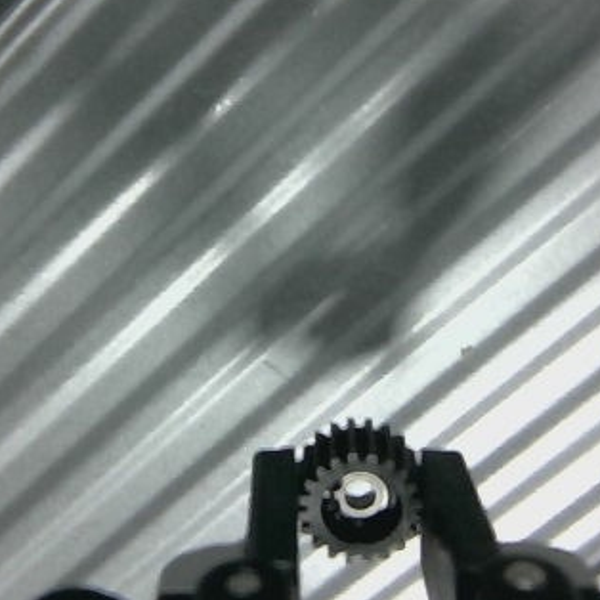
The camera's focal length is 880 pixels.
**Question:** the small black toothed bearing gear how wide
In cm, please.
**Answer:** 1.9 cm

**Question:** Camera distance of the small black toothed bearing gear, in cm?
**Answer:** 14.7 cm

